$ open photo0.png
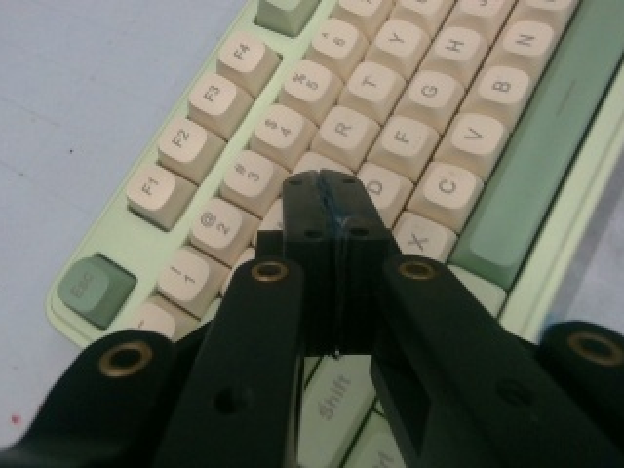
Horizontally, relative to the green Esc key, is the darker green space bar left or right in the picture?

right

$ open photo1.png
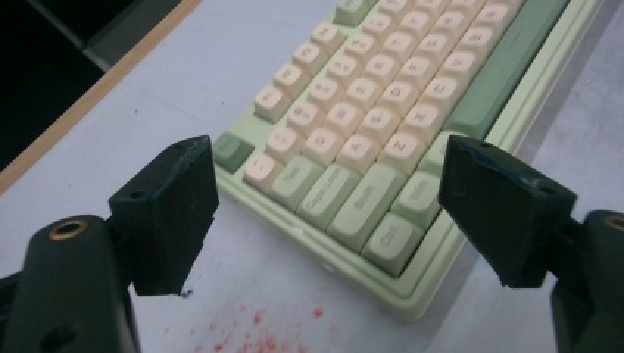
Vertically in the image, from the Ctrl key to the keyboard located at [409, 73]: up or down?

up

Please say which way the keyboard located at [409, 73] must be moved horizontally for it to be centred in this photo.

left

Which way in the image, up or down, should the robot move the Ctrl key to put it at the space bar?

up

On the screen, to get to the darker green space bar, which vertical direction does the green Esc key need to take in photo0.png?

up

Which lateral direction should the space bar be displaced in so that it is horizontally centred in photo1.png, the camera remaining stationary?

left

